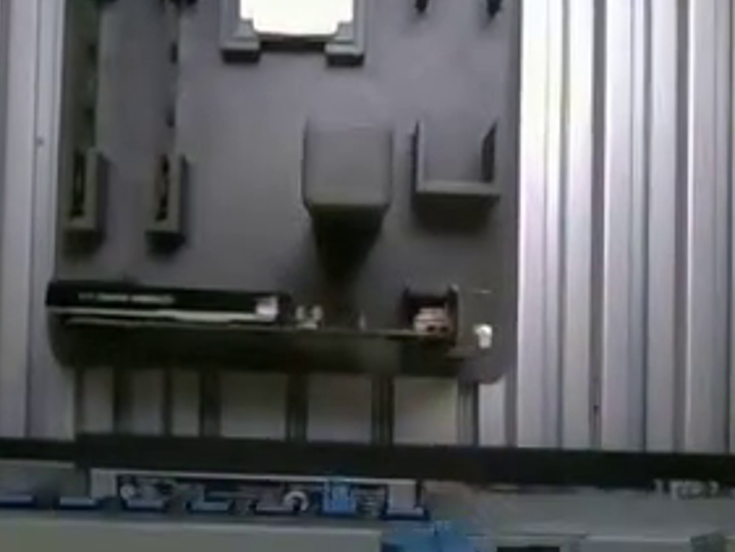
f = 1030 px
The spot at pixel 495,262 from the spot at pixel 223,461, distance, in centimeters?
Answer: about 15.2 cm
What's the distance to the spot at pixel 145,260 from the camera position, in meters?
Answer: about 0.460 m
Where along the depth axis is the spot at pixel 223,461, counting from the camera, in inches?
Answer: about 17.8 in
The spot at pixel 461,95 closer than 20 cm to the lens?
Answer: no
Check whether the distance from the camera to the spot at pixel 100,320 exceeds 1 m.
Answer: no
